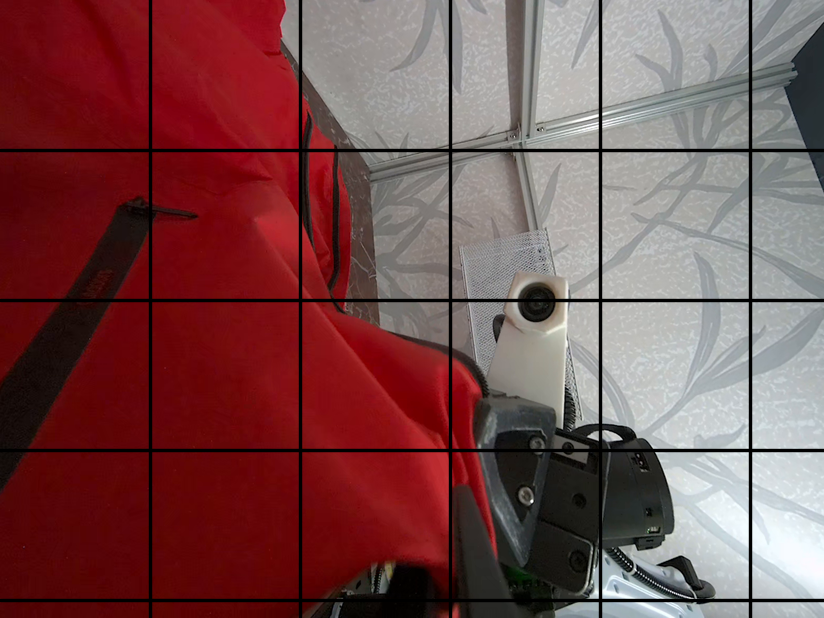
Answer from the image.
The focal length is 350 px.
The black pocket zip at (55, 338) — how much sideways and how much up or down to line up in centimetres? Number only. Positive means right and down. [-16.4, -0.8]
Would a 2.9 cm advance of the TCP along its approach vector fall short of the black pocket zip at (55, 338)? yes
